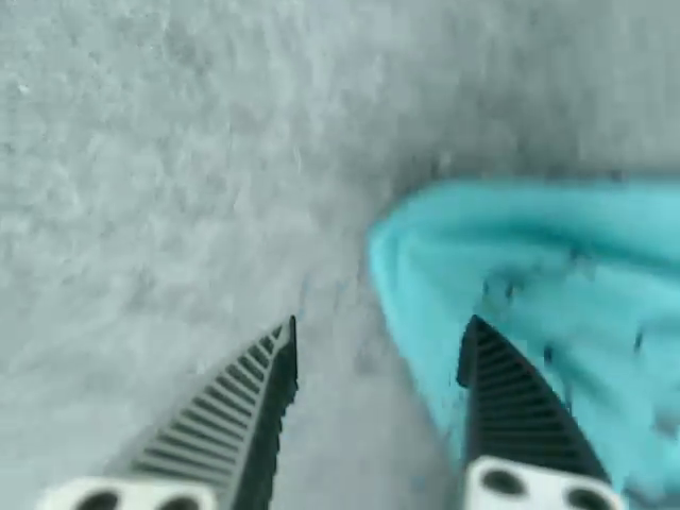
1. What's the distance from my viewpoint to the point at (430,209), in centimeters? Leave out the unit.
18.7
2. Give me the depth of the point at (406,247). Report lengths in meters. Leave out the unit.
0.191
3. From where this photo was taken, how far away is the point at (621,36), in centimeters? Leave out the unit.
19.5
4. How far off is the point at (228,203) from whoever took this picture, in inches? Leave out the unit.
7.8
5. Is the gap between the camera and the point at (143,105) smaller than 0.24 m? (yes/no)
yes
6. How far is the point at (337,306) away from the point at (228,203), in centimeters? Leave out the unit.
6.3
